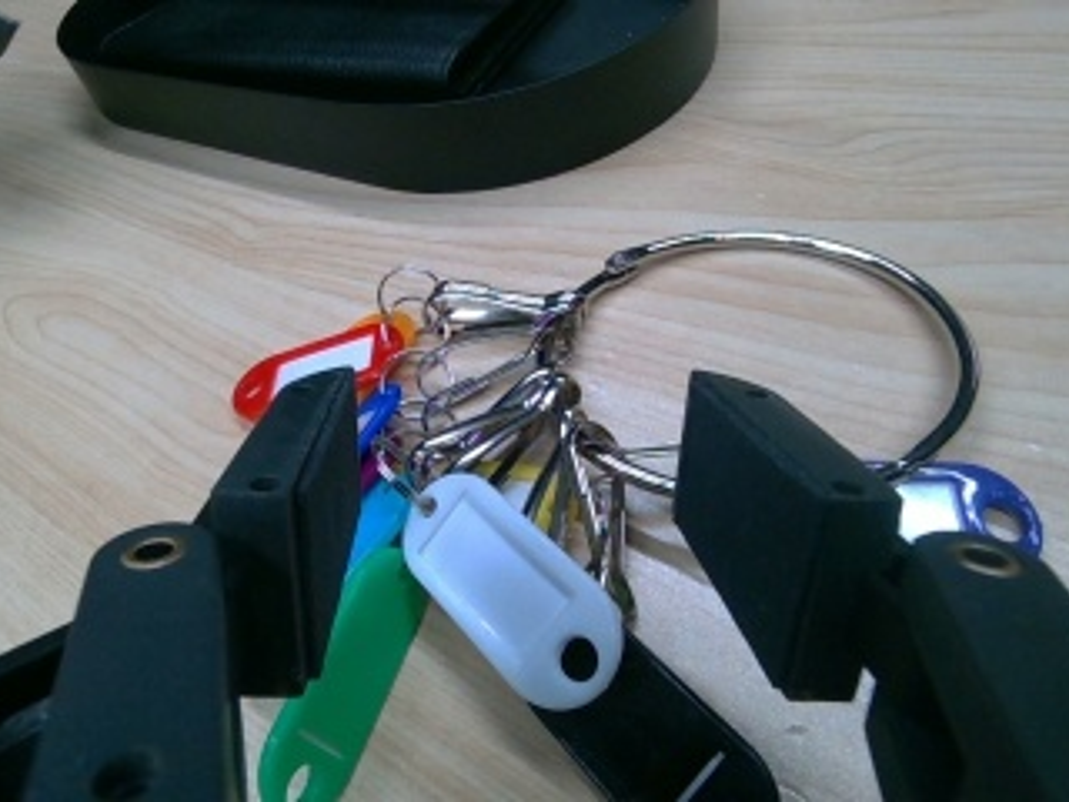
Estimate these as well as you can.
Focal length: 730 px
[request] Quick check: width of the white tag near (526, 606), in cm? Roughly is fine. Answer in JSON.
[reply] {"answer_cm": 2}
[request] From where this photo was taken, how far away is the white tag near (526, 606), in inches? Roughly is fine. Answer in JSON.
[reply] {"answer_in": 5}
